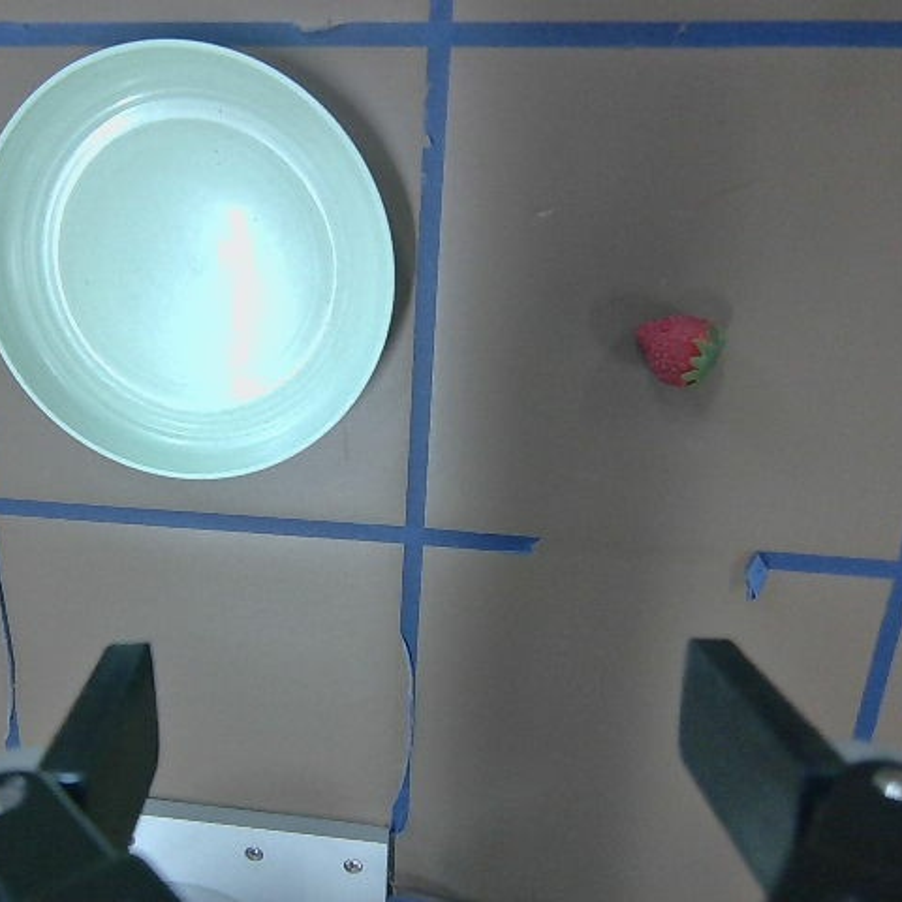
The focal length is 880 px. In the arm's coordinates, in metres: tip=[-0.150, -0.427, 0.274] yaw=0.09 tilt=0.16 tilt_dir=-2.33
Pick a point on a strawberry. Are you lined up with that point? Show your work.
Strawberry: pixel (683, 346)
Where the gripper would land: (459, 352)
Gap right in the picture ~ 0.096 m
Gap up in the picture ~ 0.008 m
Picture right, in the arm's axes = (cos(yaw), sin(yaw)) = (cos(0.09), sin(0.09)) = (0.996, 0.090)
Picture up, in the arm's axes = (-sin(yaw), cos(yaw)) = (-0.090, 0.996)
Move = gap right * picture right + gap up * picture up = 0.096 * (0.996, 0.090) + 0.008 * (-0.090, 0.996) = (0.095, 0.017) m
Goal = tip + move = (-0.150, -0.427) + (0.095, 0.017) = (-0.055, -0.410) m
Length of the move = sqrt(0.095**2 + 0.017**2) = 0.097 m
Lined up (within 0.02 m)? 0.097 >= 0.02, so no
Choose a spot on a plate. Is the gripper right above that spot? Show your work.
Plate: pixel (185, 245)
Where the gripper would land: (459, 352)
Gap right in the picture ~ -0.127 m
Gap up in the picture ~ 0.052 m
Picture right, in the arm's axes = (cos(yaw), sin(yaw)) = (cos(0.09), sin(0.09)) = (0.996, 0.090)
Picture up, in the arm's axes = (-sin(yaw), cos(yaw)) = (-0.090, 0.996)
Move = gap right * picture right + gap up * picture up = -0.127 * (0.996, 0.090) + 0.052 * (-0.090, 0.996) = (-0.131, 0.040) m
Goal = tip + move = (-0.150, -0.427) + (-0.131, 0.040) = (-0.281, -0.387) m
Length of the move = sqrt((-0.131)**2 + 0.040**2) = 0.137 m
Lined up (within 0.02 m)? 0.137 >= 0.02, so no
